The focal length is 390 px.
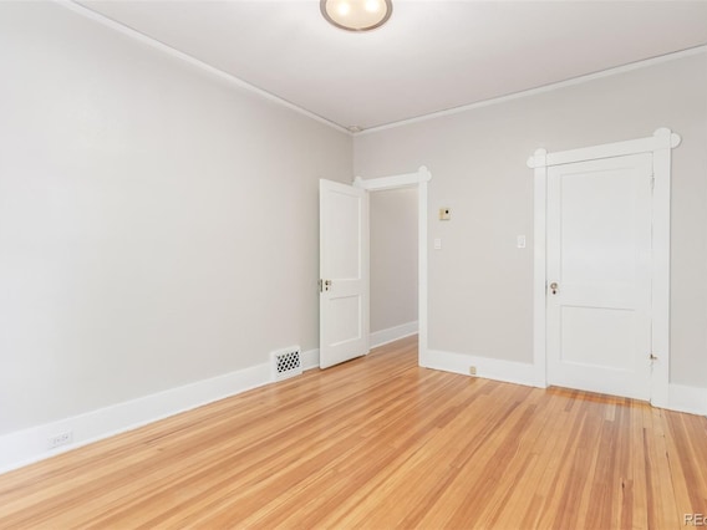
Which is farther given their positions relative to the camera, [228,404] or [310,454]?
[228,404]

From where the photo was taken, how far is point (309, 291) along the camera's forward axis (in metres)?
4.26

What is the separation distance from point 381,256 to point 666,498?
4271mm

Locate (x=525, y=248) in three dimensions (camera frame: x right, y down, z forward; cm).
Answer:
(165, -16, 364)

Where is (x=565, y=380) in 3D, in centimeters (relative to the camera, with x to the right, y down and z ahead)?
(193, 104, 345)

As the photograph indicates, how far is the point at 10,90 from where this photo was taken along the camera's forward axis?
2.28 meters

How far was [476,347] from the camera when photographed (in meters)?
3.94

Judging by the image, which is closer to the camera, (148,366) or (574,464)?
(574,464)

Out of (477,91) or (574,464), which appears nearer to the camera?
(574,464)

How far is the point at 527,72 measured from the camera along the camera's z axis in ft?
10.7

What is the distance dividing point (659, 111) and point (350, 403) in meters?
3.43

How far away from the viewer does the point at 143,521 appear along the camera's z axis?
5.86 ft

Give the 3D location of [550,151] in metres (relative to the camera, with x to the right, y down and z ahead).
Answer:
(1.82, -1.05, 3.51)

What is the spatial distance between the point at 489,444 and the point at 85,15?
381 centimetres

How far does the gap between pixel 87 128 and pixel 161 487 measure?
224 centimetres

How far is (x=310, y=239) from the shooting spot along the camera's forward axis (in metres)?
4.27

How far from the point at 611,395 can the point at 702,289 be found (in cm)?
110

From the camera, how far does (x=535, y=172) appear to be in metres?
3.57

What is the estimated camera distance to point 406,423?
279 cm

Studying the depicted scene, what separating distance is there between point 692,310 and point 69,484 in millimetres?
4257

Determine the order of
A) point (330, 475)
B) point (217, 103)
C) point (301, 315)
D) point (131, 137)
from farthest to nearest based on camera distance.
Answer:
1. point (301, 315)
2. point (217, 103)
3. point (131, 137)
4. point (330, 475)

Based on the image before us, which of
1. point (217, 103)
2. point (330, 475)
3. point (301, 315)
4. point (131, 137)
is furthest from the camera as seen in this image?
point (301, 315)

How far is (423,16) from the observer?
2.54 m
